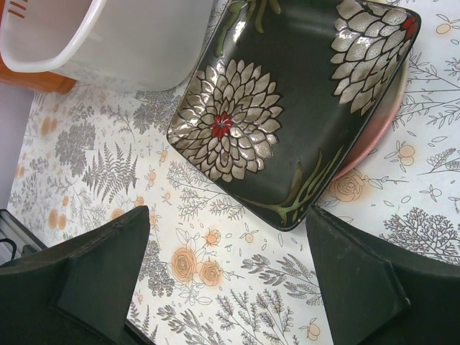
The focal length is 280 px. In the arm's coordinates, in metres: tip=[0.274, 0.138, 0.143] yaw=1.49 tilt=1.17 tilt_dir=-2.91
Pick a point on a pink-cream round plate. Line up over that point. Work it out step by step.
Pink-cream round plate: at (381, 126)
Going straight down, the gripper lands at: (297, 219)
Error right in the image ≈ 0.064 m
Error up in the image ≈ 0.070 m
Image right, in the arm's axes = (cos(yaw), sin(yaw)) = (cos(1.49), sin(1.49)) = (0.081, 0.997)
Image up, in the arm's axes = (-sin(yaw), cos(yaw)) = (-0.997, 0.081)
Move = error right × image right + error up × image up = 0.064 × (0.081, 0.997) + 0.070 × (-0.997, 0.081) = (-0.065, 0.069) m
New position = tip + move = (0.274, 0.138) + (-0.065, 0.069) = (0.209, 0.207) m
Distance to move = √((-0.065)² + 0.069²) = 0.095 m
Lined up before moving (within 0.02 m)? 0.095 ≥ 0.02, so no
